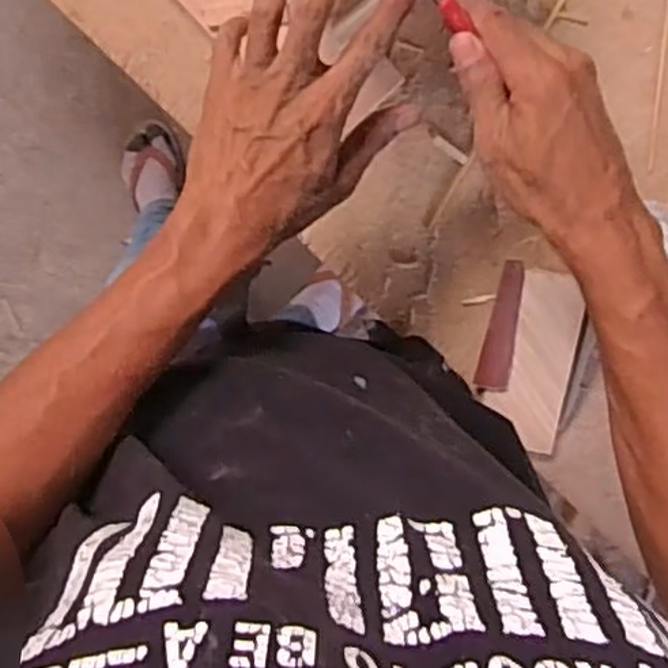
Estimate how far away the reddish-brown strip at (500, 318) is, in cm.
62.2
